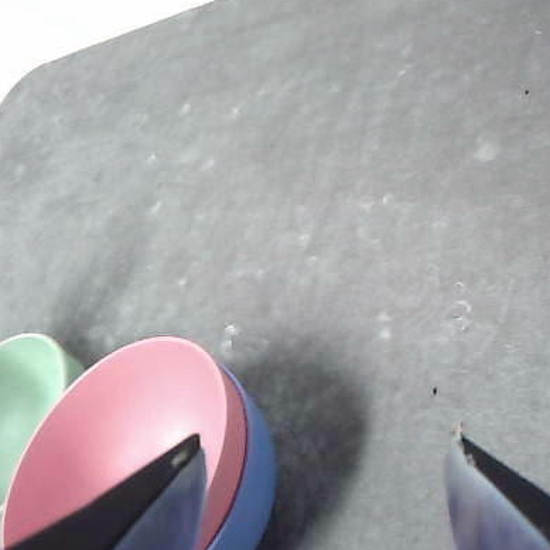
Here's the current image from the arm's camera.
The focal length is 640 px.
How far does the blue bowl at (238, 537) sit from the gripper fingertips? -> 209 millimeters away.
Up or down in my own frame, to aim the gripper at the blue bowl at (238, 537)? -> Go down.
